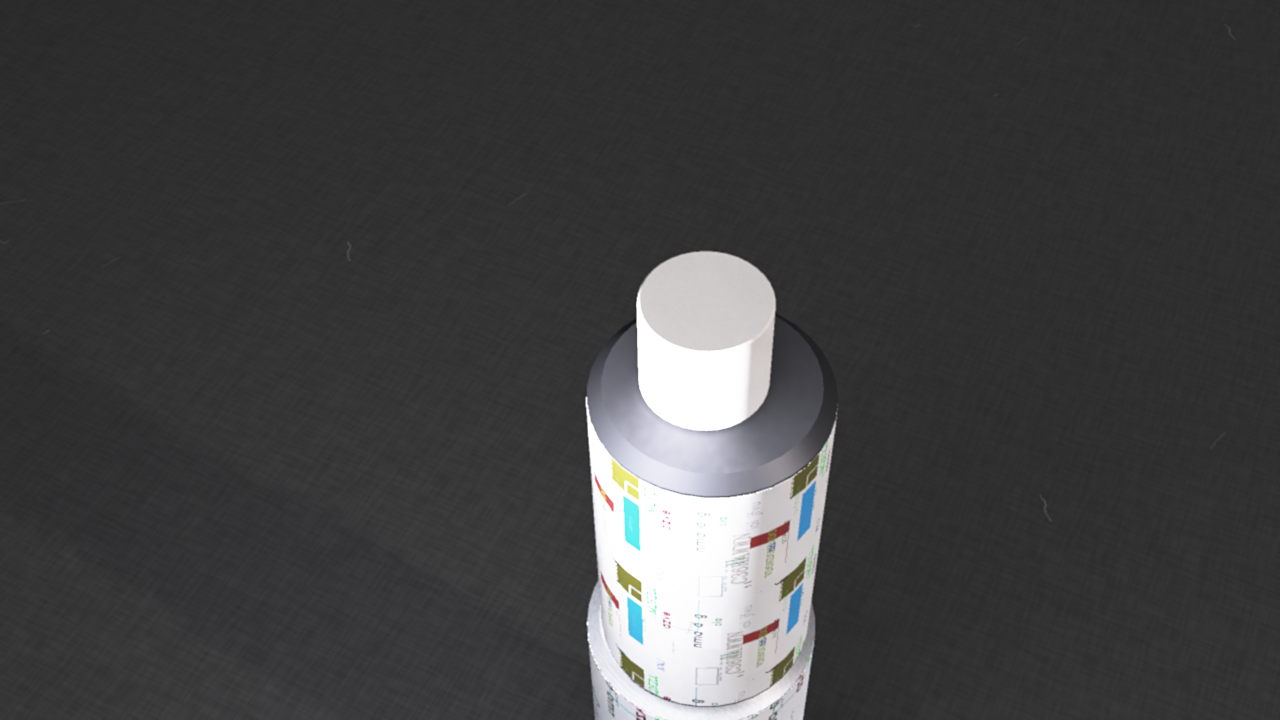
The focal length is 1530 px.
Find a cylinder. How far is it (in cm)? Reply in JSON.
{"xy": [705, 339], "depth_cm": 36.8}
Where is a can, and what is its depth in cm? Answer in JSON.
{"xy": [709, 525], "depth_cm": 39.2}
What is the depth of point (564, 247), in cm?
84.9
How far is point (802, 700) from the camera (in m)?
0.51
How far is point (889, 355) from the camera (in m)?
0.80
